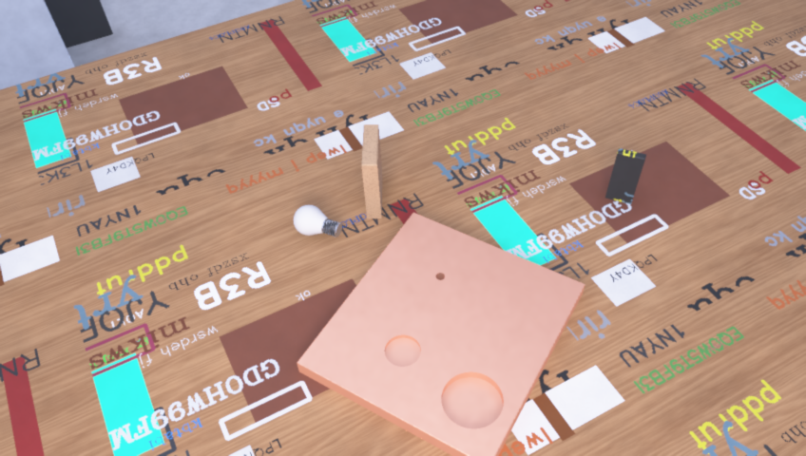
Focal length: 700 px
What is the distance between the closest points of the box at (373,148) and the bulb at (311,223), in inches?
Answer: 0.9 inches
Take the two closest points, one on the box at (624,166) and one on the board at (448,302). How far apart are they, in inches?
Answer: 3.8 inches
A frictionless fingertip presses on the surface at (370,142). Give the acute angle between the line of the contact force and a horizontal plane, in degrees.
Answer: 90°
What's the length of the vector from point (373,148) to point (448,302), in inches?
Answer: 5.1 inches
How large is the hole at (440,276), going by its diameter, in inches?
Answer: 0.3 inches
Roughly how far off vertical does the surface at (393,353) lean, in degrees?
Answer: 90°
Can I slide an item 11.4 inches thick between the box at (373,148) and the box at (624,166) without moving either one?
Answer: no
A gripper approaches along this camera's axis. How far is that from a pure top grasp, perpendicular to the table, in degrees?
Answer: 41°
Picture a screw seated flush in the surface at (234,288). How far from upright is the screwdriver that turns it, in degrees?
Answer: 0°
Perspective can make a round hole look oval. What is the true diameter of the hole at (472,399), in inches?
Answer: 1.5 inches
